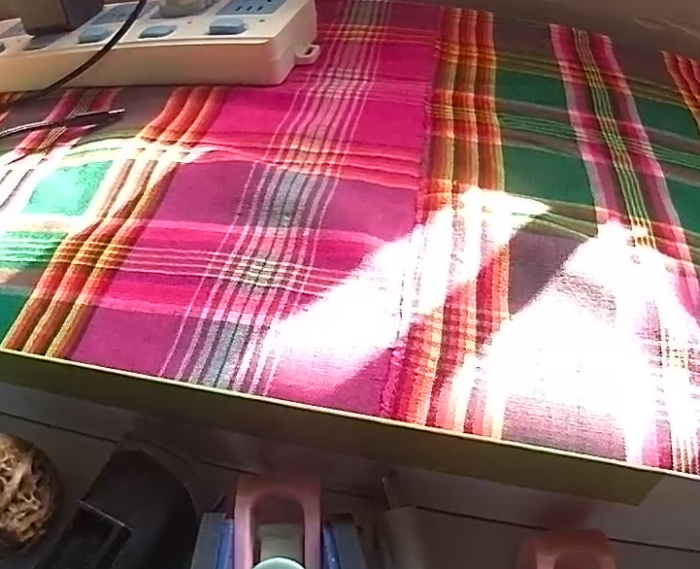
What depth would a depth sensor at the camera report for the spot at (202, 94), in millimetres?
=> It's 279 mm away.
What depth would a depth sensor at the camera report for the spot at (663, 75), in millimetres?
=> It's 313 mm away.
What depth would a depth sensor at the camera report for the spot at (397, 394), in millimetres?
=> It's 160 mm away.
